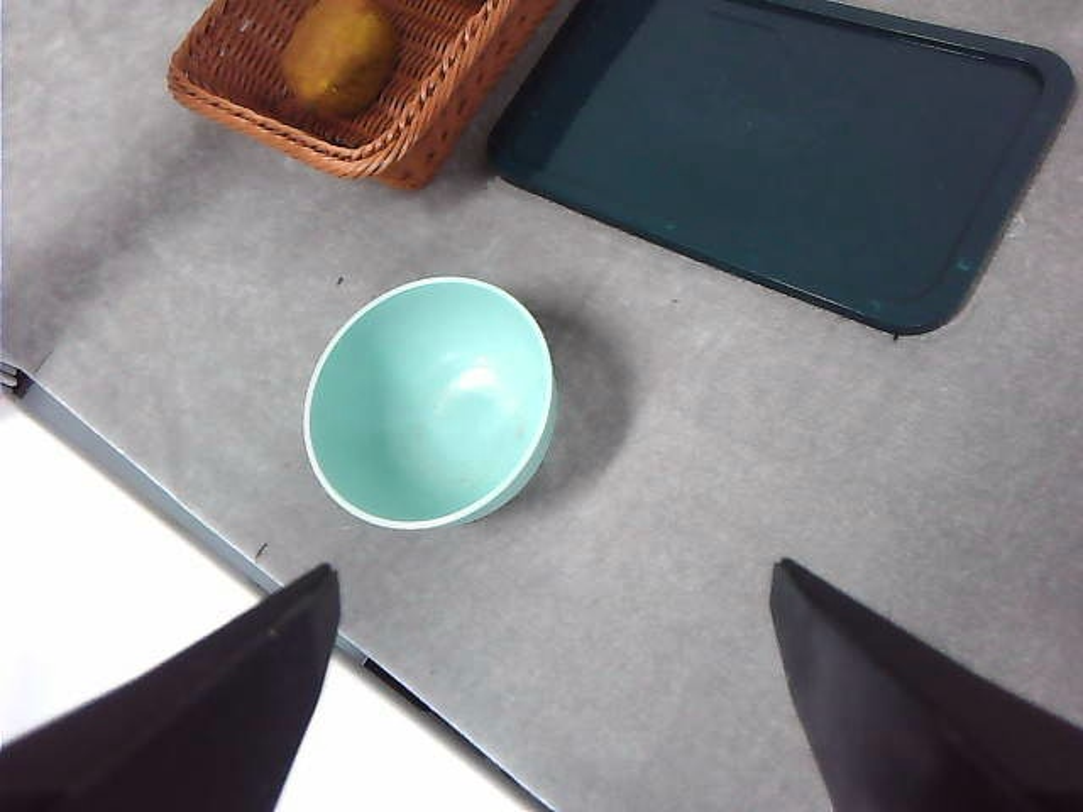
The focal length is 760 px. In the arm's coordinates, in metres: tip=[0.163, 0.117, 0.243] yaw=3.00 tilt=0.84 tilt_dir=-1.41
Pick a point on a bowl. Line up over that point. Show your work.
Bowl: at (432, 403)
Spot straight below the gripper: (720, 687)
Gap right in the image ≈ -0.133 m
Gap up in the image ≈ 0.137 m
Image right, in the arm's axes = (cos(yaw), sin(yaw)) = (cos(3.00), sin(3.00)) = (-0.990, 0.141)
Image up, in the arm's axes = (-sin(yaw), cos(yaw)) = (-0.141, -0.990)
Move = gap right * image right + gap up * image up = -0.133 * (-0.990, 0.141) + 0.137 * (-0.141, -0.990) = (0.112, -0.154) m
Target = tip + move = (0.163, 0.117) + (0.112, -0.154) = (0.275, -0.037) m
Distance to move = sqrt(0.112^2 + (-0.154)^2) = 0.190 m
Lined up before moving (within 0.02 m)? 0.190 >= 0.02, so no
